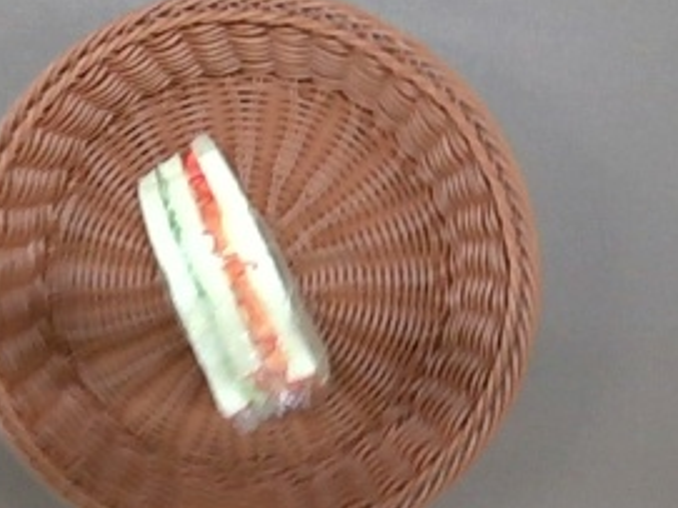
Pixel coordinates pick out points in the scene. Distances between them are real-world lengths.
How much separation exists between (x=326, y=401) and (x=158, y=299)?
10.9 centimetres

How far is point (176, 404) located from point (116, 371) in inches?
1.51

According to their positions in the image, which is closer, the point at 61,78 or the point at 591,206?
the point at 61,78

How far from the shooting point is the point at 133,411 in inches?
20.96

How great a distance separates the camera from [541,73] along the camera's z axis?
1.773 feet

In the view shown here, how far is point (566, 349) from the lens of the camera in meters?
0.560

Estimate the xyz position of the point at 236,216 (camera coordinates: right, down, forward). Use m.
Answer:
(-0.049, -0.017, 0.459)

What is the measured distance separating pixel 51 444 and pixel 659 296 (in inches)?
13.47

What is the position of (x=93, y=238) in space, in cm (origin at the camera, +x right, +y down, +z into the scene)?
(-13.4, -0.8, 51.9)

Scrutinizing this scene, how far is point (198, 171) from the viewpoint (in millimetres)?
479

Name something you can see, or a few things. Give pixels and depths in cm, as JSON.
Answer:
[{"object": "sandwich", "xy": [228, 281], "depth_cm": 44.0}, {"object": "round reddish-brown basket", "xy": [36, 386], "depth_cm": 50.7}]

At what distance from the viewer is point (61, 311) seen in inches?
20.58

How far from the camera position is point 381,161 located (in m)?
0.522

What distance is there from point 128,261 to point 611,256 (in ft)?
0.868

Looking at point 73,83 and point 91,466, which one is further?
point 91,466

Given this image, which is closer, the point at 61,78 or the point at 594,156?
the point at 61,78

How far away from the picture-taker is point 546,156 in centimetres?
54.6

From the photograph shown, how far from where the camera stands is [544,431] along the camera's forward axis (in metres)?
0.565
